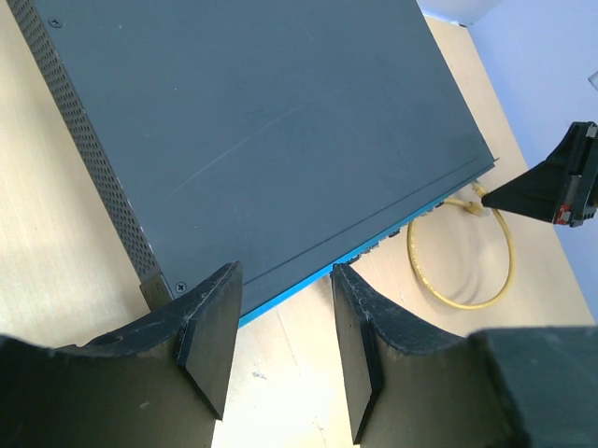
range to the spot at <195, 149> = 8.5 inches.
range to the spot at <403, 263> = 14.4 inches.
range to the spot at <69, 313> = 7.6 inches.
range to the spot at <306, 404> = 10.2 inches.
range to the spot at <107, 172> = 7.5 inches.
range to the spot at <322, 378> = 10.7 inches.
